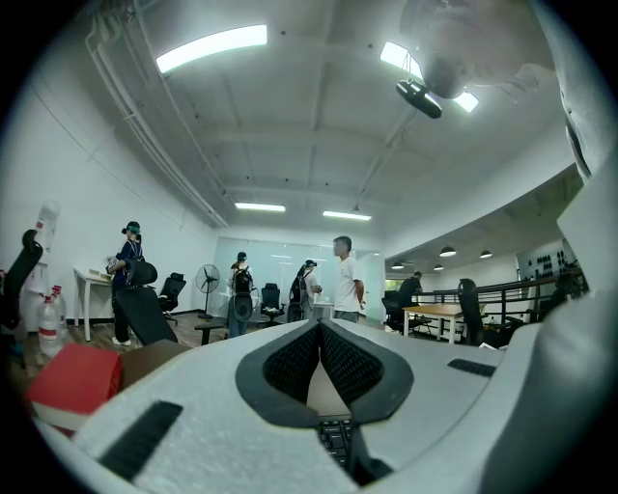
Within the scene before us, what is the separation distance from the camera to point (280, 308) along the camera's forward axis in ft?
12.14

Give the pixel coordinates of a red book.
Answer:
(72, 381)

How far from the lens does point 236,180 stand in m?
3.67

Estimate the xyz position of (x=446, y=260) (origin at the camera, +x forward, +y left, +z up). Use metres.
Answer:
(5.596, -6.478, -0.658)

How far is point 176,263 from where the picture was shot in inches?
106.02

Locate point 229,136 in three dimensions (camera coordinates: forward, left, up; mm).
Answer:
(2196, 1609, 2152)

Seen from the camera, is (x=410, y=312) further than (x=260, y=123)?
No

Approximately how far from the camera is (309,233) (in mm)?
4528

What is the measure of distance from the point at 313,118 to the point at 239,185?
8.637 ft

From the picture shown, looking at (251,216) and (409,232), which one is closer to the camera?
(409,232)

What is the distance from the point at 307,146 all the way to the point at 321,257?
9.627 feet

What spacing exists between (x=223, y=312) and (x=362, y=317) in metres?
4.42

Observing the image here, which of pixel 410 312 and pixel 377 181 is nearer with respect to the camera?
pixel 410 312

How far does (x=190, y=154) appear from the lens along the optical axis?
2.43 metres

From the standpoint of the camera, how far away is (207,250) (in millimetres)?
3913

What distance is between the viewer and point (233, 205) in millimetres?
4291

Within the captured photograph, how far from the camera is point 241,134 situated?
7.209 feet

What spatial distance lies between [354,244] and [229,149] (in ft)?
14.11
